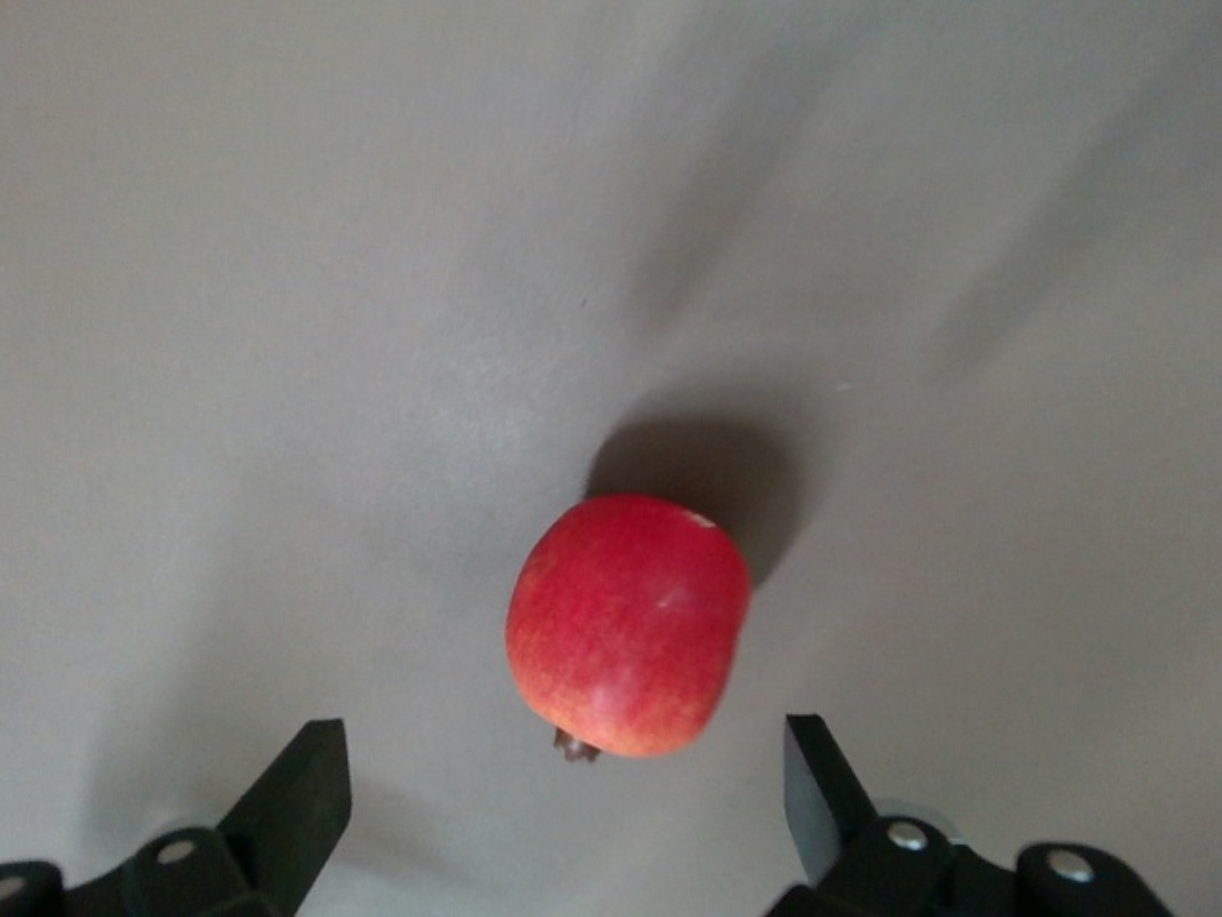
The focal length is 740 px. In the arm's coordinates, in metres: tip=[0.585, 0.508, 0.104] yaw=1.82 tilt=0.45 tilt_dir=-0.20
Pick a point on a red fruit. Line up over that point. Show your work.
Red fruit: pixel (631, 600)
Spot straight below the gripper: (605, 606)
Gap right in the picture ~ 0.007 m
Gap up in the picture ~ 0.001 m
Picture right, in the arm's axes = (cos(yaw), sin(yaw)) = (cos(1.82), sin(1.82)) = (-0.247, 0.969)
Picture up, in the arm's axes = (-sin(yaw), cos(yaw)) = (-0.969, -0.247)
Move = gap right * picture right + gap up * picture up = 0.007 * (-0.247, 0.969) + 0.001 * (-0.969, -0.247) = (-0.003, 0.007) m
Goal = tip + move = (0.585, 0.508) + (-0.003, 0.007) = (0.582, 0.515) m
Length of the move = sqrt((-0.003)**2 + 0.007**2) = 0.008 m
Already lined up (within 0.02 m)? 0.008 < 0.02, so yes
